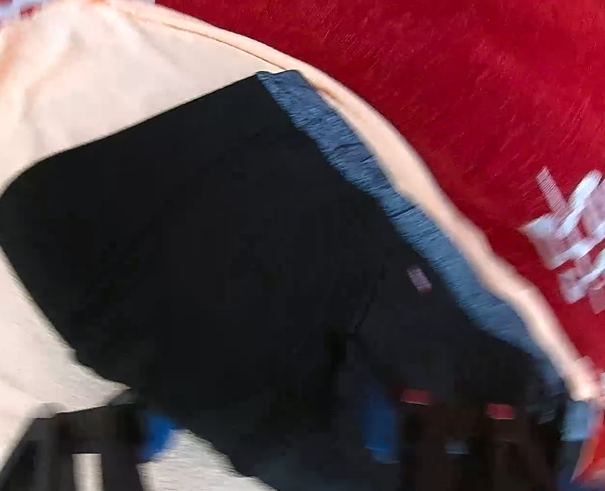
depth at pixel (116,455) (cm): 5
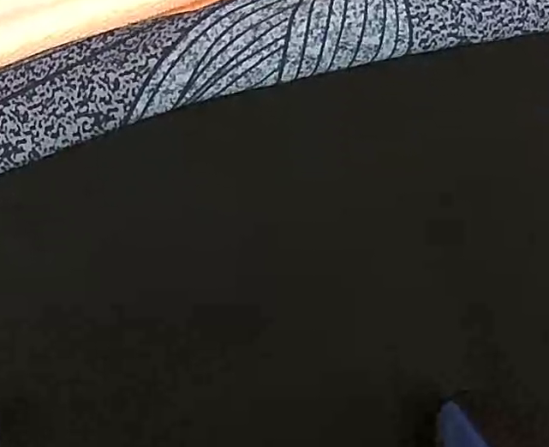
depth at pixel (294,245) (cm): 14
